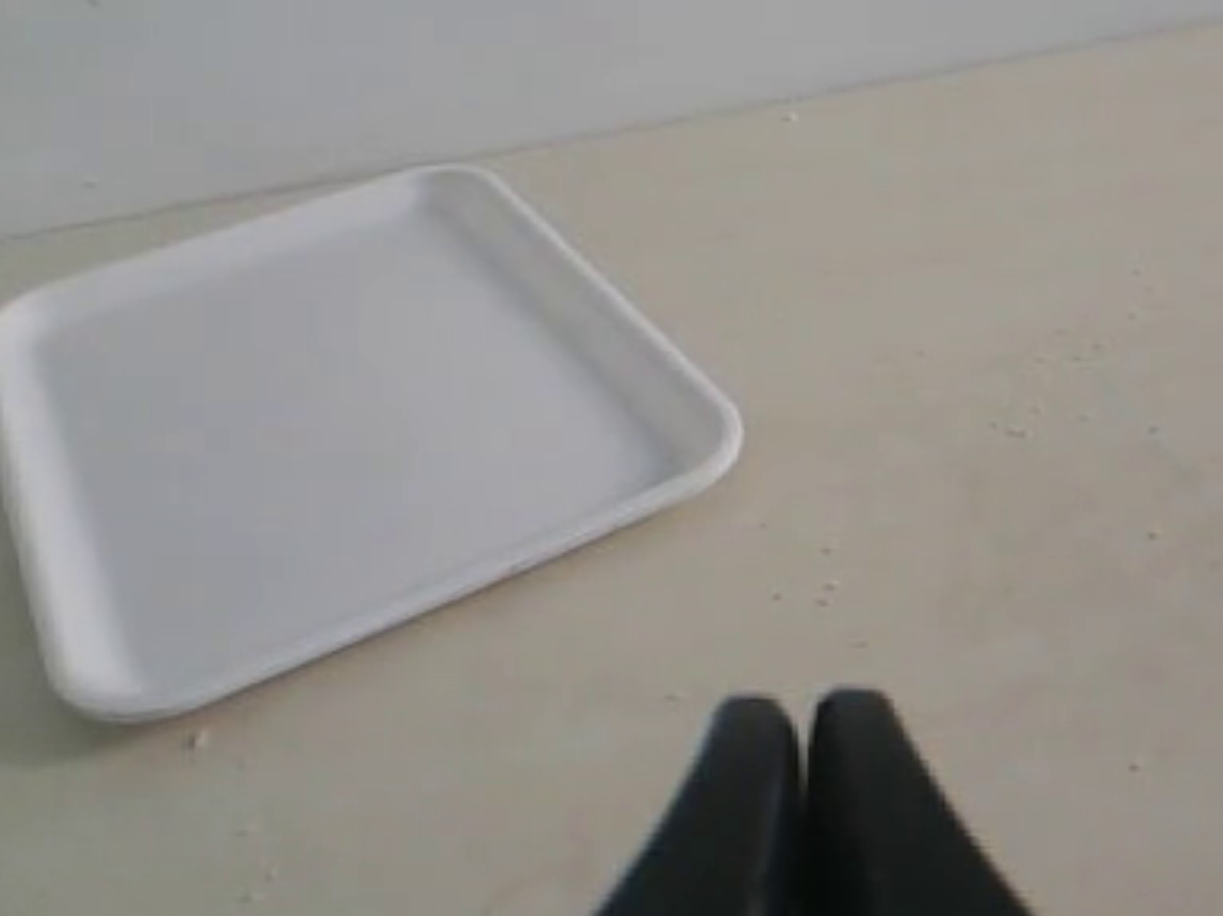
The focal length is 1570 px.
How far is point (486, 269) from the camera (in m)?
0.59
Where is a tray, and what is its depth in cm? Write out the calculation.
Pixel: (324, 416)
Opposite edges: (13, 542), (617, 290)
Size in the image = sqrt((617 - 13)**2 + (542 - 290)**2) = 654 px
Physical size ~ 20.0 cm
Distance = focal length * physical size / size in the image = 1570 * 20.0 / 654 = 48.0 cm
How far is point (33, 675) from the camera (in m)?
0.42
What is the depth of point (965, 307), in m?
0.53
